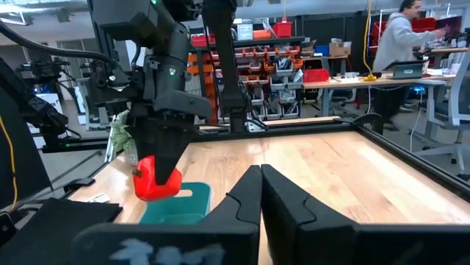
Query: On which side of the shallow teal-blue plastic tub at pixel [175, 210] do the gripper's jaws appear in the photo, left or right?
[A] right [B] left
Result: [A]
Query: After the gripper moves 11cm in its pointing direction, are the fingertips beyond the point level with the shallow teal-blue plastic tub at pixel [175, 210]?
[A] Yes [B] No
Result: [B]
